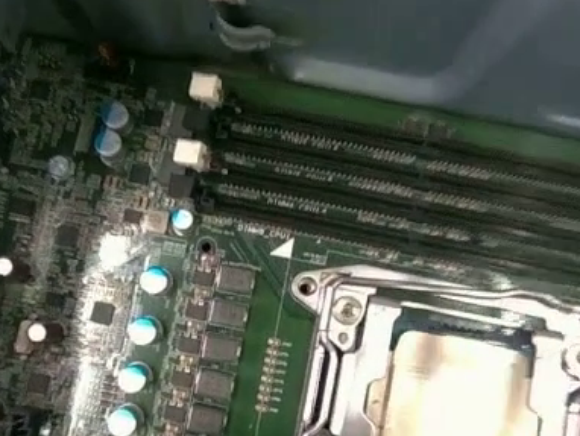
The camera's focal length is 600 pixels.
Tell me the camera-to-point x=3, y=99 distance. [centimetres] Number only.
18.8
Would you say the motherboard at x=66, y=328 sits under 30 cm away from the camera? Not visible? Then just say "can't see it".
Yes.
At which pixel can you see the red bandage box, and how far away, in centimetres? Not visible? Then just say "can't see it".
can't see it
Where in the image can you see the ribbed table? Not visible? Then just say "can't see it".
can't see it
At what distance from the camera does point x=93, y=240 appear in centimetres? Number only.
18.3
